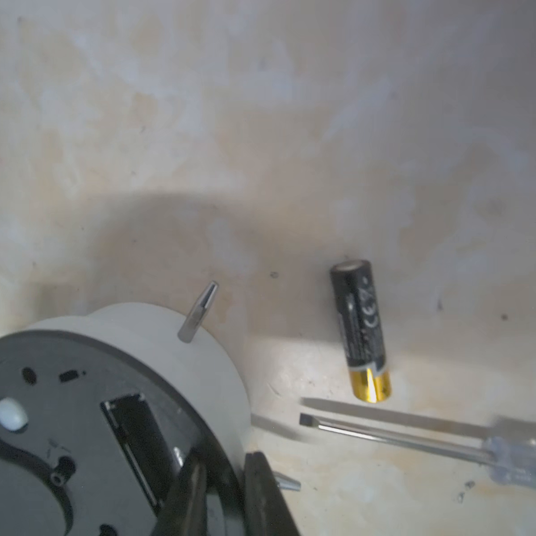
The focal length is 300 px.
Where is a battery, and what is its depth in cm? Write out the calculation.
Position in the image: (352, 282)
Endpoints: (348, 260), (373, 402)
Span in the image = sqrt((373 - 348)**2 + (402 - 260)**2) = 144 px
True span ~ 5.0 cm
Depth = focal length * true span / span in the image = 300 * 5.0 / 144 = 10.4 cm
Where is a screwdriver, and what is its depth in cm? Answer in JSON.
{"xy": [519, 449], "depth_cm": 11.3}
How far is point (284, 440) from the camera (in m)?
0.140
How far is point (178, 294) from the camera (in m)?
0.135
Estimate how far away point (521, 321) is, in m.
0.102
